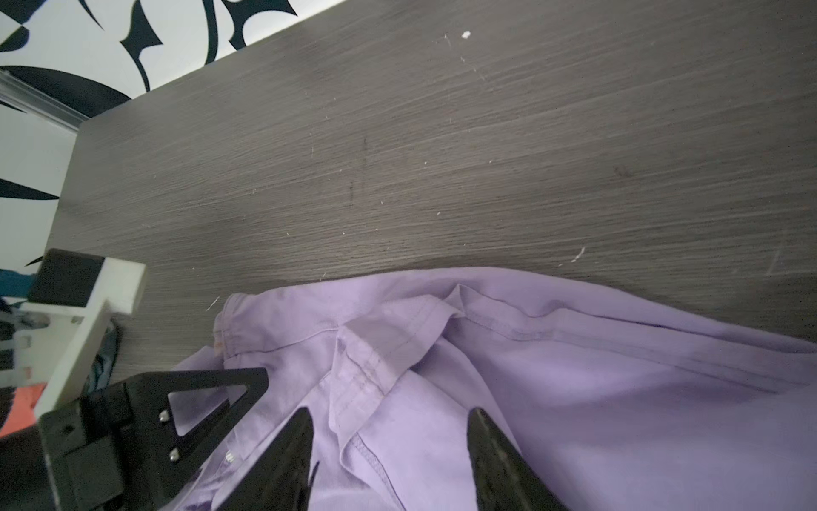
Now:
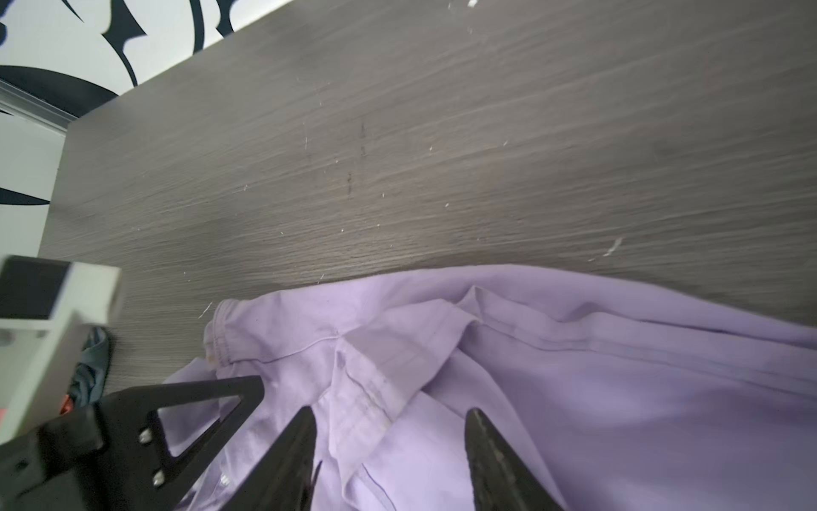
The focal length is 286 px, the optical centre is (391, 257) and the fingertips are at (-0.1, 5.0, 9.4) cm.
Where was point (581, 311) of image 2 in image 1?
[548, 308]
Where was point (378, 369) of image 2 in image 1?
[374, 351]
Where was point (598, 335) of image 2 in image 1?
[560, 328]
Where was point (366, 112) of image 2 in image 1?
[369, 127]
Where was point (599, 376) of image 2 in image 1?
[561, 362]
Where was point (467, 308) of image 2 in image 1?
[452, 303]
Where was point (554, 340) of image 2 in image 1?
[525, 332]
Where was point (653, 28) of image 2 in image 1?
[619, 68]
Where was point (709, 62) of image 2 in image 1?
[663, 100]
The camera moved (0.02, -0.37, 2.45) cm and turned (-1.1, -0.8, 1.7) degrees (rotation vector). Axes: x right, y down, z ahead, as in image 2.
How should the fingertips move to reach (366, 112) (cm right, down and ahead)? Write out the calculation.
Match in image 1: (369, 127)
Lens distortion: small
Without the rotation = (369, 127) rotated by (1.1, 0.8, -1.7) degrees = (369, 121)
Disparity in y = 121 − 112 = 9 px, too small to triangulate
Depth by eye ≈ 25.6 cm
Right of the camera ≈ -2.2 cm
Down from the camera ≈ -12.2 cm
From the fingertips = (right, down, depth) − fingertips = (-2.2, -12.2, 25.6) − (-0.1, 5.0, 9.4) = (-2.1, -17.2, 16.2) cm
If I closed now, would that point be between the fingertips? no
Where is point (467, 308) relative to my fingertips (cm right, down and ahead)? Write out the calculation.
Match in image 1: (452, 303)
Lens distortion: small
Without the rotation = (452, 303) rotated by (1.1, 0.8, -1.7) degrees = (457, 296)
Disparity in y = 296 − 308 = -12 px
Pixels from centre = 296 − 257 = 39 px
Depth = (focal length × move down − pixels from centre × move ahead) / disparity = (286 × (-0.37) − 39 × 2.45) / (-12) = (-105.82 − 95.55) / (-12) = -201.37 / (-12) = 16.8 cm
Right of the camera ≈ 4.5 cm
Down from the camera ≈ 2.8 cm
From the fingertips = (right, down, depth) − fingertips = (4.5, 2.8, 16.8) − (-0.1, 5.0, 9.4) = (4.6, -2.2, 7.4) cm
If I closed now, would that point be between the fingertips? no
